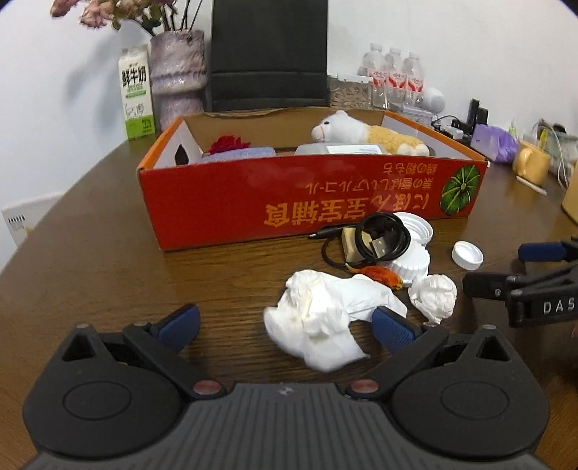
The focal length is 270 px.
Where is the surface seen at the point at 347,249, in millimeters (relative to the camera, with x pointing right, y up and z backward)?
(45, -5, -198)

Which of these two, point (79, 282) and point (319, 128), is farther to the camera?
point (319, 128)

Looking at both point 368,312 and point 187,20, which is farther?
point 187,20

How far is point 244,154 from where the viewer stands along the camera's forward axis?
29.4 centimetres

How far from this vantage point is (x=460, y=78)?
62.4cm

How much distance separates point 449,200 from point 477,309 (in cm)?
12.6

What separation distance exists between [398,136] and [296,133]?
7.22 inches

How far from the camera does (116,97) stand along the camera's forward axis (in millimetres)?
553

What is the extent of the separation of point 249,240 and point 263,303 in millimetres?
66

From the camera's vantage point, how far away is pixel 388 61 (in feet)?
1.894

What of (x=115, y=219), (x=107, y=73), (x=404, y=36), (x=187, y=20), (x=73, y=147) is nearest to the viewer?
(x=115, y=219)

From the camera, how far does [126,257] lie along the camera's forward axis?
201 millimetres

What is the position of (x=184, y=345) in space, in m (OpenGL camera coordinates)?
(-0.050, -0.050, -0.118)

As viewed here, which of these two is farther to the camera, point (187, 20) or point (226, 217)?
point (187, 20)

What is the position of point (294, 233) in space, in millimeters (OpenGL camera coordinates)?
(6, 7, -221)

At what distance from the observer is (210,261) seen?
0.656ft

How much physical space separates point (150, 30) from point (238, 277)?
587 mm

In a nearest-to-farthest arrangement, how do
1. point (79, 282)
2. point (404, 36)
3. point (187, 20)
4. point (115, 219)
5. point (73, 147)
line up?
point (79, 282)
point (115, 219)
point (187, 20)
point (404, 36)
point (73, 147)

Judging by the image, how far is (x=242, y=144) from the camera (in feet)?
1.141

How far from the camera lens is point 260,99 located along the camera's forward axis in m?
0.537

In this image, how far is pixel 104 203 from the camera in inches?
11.07

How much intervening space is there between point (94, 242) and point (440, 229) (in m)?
0.346

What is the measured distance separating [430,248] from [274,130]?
28.1cm
